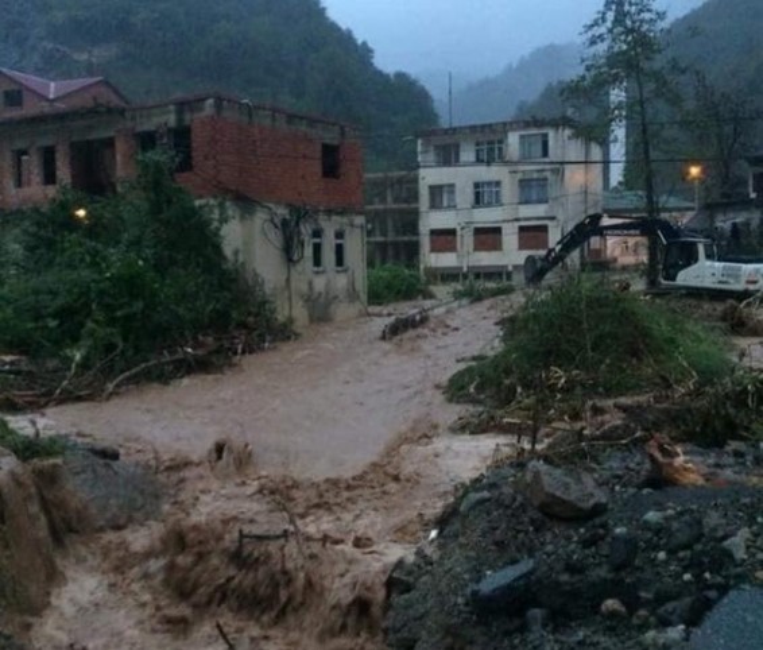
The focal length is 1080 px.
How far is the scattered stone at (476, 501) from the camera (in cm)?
953.9
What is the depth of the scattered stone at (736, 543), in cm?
721.9
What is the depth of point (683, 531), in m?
7.50
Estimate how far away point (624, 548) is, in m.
7.48
